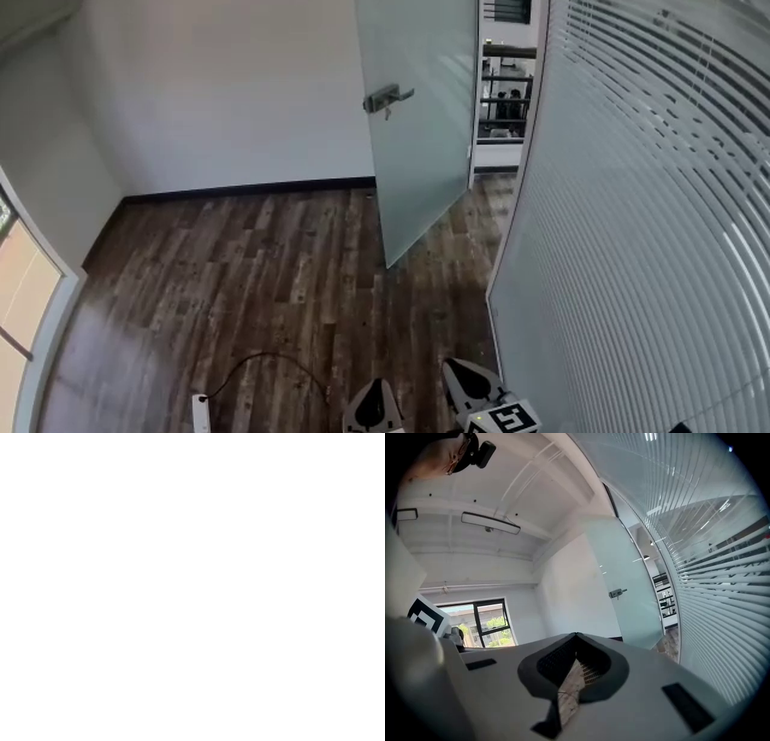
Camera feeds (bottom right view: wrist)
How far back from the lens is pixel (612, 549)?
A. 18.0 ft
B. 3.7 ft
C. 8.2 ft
B
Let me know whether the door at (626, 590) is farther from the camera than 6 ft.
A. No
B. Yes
A
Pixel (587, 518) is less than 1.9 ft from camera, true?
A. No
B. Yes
A
